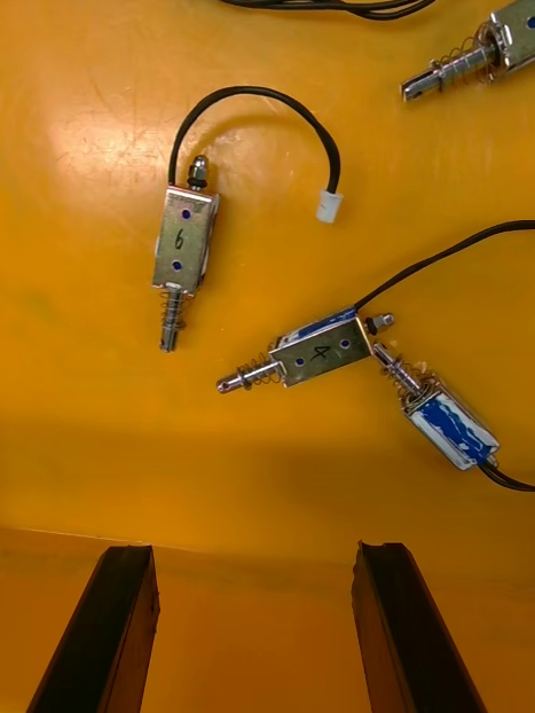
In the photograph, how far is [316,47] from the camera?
4.91 inches

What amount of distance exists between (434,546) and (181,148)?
169 mm

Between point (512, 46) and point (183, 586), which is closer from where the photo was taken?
point (512, 46)

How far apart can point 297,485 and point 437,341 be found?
73 mm

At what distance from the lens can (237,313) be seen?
0.497ft

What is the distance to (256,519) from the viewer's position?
0.584 feet

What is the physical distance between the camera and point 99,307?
0.155 meters

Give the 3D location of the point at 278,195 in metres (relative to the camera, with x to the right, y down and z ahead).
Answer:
(0.004, -0.050, 0.138)

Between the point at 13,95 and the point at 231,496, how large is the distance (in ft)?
0.508

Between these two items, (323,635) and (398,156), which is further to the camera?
(323,635)

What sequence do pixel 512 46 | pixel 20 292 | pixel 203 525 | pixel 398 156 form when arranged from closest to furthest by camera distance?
1. pixel 512 46
2. pixel 398 156
3. pixel 20 292
4. pixel 203 525

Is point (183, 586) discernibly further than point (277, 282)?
Yes

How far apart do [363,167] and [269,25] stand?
0.047 metres

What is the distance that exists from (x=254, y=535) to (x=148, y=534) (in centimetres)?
4.4

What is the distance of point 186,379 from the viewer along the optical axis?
161 millimetres

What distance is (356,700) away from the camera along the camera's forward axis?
0.137 m

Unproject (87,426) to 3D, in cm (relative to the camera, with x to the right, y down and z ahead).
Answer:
(-6.9, 2.7, 17.1)

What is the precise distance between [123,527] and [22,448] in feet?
0.169

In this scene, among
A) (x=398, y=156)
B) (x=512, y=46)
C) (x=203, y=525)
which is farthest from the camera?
(x=203, y=525)

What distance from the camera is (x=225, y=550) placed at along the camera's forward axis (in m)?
0.184

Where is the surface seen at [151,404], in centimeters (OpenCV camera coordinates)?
(-4.3, 1.7, 16.6)

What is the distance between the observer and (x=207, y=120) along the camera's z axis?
13.3 cm

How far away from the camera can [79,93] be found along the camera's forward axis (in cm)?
13.2
